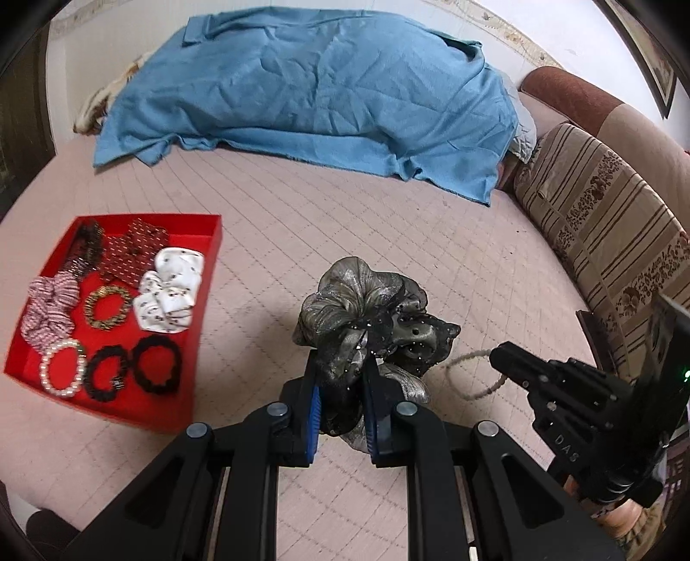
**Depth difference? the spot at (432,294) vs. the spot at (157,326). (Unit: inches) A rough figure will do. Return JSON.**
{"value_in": 5}

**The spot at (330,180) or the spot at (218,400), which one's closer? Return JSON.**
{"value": "spot at (218,400)"}

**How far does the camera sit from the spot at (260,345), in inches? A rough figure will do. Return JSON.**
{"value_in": 9}

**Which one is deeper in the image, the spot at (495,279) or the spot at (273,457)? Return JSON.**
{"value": "spot at (495,279)"}

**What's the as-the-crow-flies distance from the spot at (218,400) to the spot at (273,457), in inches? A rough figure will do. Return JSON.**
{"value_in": 6}

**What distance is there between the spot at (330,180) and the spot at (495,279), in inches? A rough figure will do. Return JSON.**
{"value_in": 13}

